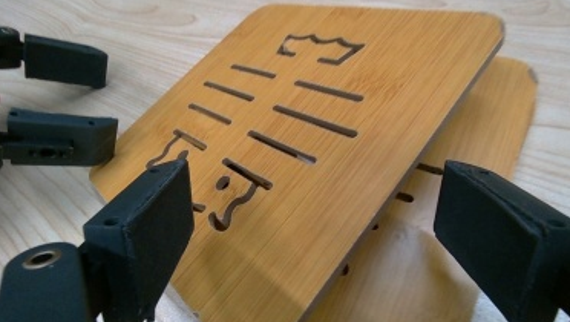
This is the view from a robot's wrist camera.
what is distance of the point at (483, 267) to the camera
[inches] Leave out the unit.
2.9
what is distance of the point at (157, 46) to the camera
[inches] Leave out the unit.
8.7
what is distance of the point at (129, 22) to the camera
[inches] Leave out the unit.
9.7
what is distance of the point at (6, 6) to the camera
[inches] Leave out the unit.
12.0
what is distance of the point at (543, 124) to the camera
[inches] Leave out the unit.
5.3
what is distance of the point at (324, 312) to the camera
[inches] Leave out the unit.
4.2
